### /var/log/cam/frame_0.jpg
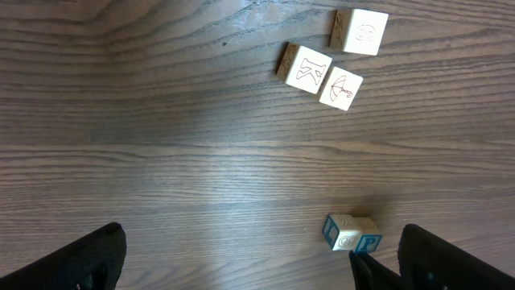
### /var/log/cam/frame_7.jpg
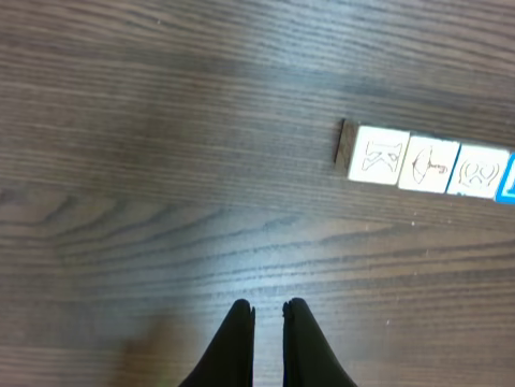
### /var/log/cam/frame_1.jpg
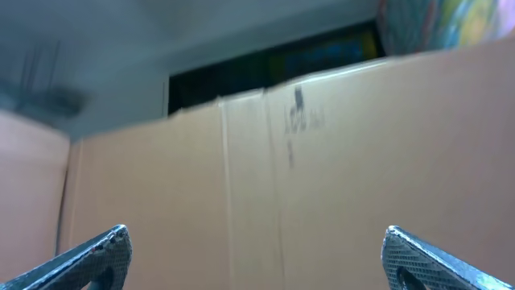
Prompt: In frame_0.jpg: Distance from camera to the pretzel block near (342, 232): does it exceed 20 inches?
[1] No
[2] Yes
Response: [1]

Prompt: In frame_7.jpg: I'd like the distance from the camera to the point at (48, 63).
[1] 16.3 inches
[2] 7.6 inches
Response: [2]

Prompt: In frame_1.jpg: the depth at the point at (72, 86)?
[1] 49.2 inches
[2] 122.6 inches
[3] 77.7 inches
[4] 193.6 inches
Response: [2]

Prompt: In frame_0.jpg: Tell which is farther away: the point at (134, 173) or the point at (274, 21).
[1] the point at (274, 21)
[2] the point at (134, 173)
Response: [2]

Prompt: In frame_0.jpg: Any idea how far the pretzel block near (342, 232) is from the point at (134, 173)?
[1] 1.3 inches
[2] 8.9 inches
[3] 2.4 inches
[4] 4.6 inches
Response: [2]

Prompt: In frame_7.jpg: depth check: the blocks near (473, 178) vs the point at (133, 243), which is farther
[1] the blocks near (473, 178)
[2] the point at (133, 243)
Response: [2]

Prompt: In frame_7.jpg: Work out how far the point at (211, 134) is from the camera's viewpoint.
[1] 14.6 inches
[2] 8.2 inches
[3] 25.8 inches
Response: [2]

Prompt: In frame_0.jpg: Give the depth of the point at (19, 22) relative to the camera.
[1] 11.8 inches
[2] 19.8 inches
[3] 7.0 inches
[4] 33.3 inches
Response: [3]

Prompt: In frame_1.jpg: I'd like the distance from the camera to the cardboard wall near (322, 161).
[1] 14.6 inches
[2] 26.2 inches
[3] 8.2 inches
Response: [2]

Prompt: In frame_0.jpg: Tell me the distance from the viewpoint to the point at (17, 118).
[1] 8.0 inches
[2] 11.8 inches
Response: [1]

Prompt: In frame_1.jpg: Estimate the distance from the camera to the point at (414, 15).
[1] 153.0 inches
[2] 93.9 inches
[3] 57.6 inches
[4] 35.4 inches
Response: [3]

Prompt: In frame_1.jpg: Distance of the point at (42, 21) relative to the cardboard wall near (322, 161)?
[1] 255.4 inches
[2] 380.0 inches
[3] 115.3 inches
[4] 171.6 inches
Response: [3]

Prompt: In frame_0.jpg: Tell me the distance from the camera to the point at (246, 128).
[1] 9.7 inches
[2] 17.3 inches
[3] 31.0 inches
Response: [1]

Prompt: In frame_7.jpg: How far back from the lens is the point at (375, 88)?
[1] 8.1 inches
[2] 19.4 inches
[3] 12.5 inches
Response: [1]

